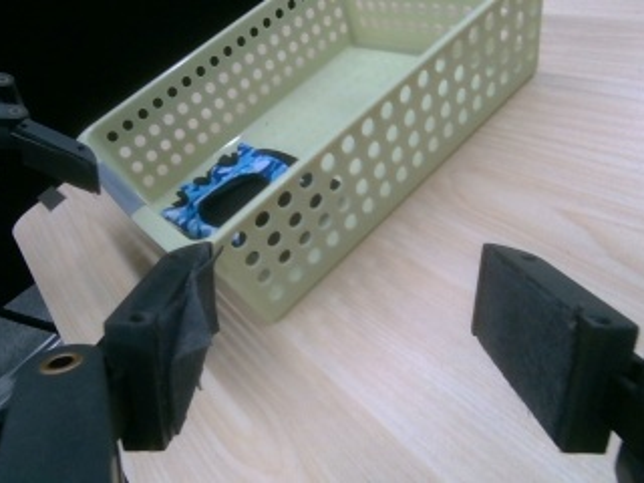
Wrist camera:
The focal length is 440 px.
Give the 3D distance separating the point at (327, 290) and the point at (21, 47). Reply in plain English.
Best guess: 0.95 metres.
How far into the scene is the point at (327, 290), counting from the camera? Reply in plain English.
0.26 metres.
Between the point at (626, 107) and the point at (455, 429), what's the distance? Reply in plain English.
Close to 0.22 metres.
